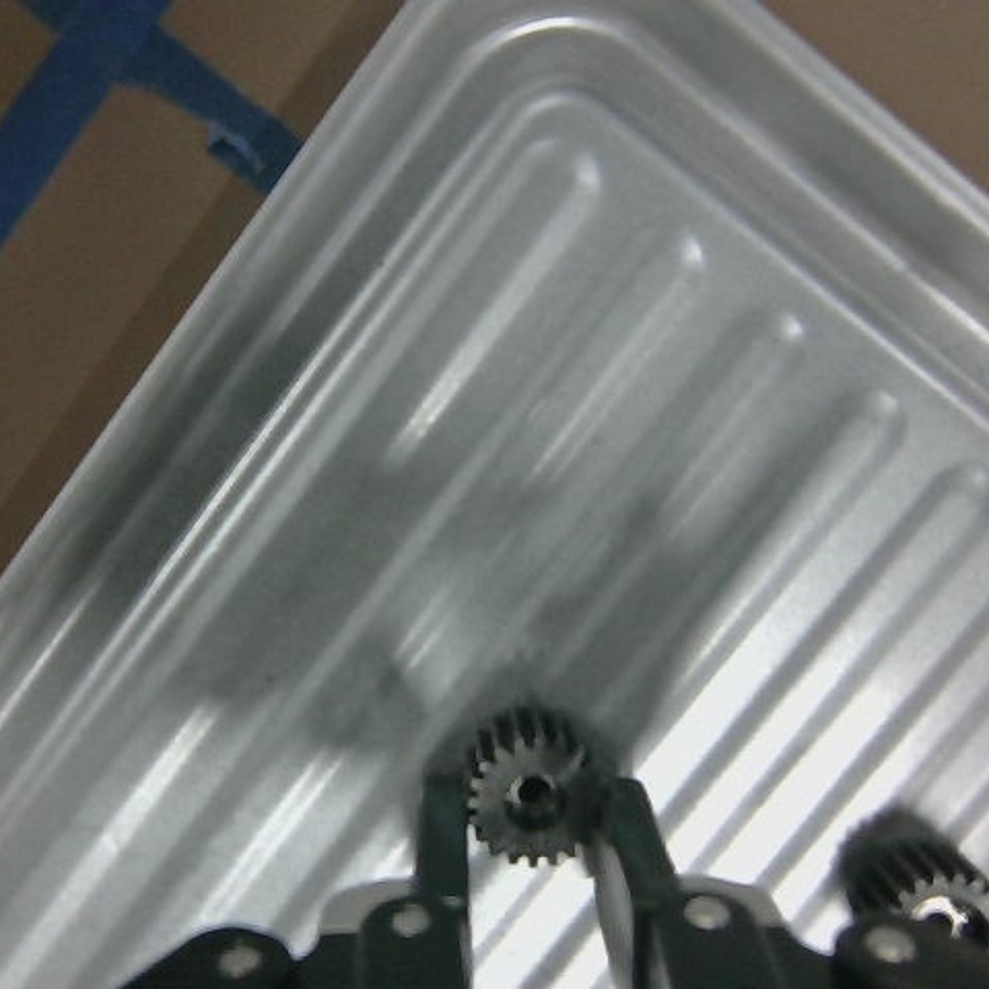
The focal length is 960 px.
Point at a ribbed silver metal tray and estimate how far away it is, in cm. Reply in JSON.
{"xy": [617, 386], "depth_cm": 14.7}
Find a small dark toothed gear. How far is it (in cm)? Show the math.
Pixel: (534, 781)
Edge pixels: (534, 707), (534, 864)
Apparent span = 864 − 707 = 157 px
True span ≈ 2.4 cm
Depth = focal length × true span ÷ apparent span = 960 × 2.4 ÷ 157 = 14.7 cm
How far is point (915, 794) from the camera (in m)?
0.159
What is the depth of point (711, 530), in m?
0.151
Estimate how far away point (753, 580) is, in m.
0.152
